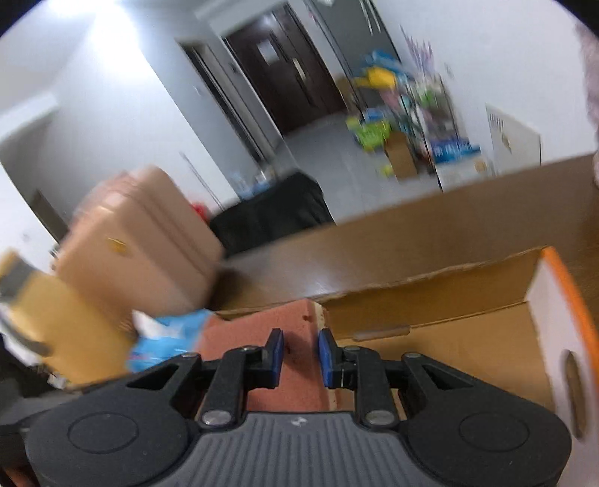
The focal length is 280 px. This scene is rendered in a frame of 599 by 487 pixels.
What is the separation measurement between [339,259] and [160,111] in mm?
2624

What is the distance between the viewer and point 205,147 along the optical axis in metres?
2.370

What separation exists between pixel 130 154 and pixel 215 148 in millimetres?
967

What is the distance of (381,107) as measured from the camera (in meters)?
2.254

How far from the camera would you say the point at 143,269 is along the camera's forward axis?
1.140 ft

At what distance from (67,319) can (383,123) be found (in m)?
2.561

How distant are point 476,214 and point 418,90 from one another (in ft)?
5.021

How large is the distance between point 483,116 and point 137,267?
148.5 centimetres

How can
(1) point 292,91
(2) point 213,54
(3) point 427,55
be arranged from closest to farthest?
(3) point 427,55 < (2) point 213,54 < (1) point 292,91

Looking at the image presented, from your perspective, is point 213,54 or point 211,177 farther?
point 213,54

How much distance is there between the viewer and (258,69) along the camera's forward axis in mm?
3498

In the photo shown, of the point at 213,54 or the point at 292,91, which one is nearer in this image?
the point at 213,54

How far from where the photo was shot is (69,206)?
2.862m

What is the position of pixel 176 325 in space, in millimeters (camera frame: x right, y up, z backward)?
(-160, -70, -328)

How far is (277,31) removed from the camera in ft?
9.923

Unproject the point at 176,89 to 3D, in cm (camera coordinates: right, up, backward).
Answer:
(-120.0, 174.6, -207.1)

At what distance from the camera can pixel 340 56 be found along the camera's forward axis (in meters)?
2.026

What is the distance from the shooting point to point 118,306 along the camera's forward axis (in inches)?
16.11

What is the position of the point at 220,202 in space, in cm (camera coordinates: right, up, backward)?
(-82.8, 69.9, -274.9)

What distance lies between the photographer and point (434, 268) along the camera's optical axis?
287mm

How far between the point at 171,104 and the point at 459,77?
7.586 ft

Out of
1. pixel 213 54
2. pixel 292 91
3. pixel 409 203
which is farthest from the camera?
pixel 292 91

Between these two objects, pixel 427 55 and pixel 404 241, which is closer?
pixel 404 241
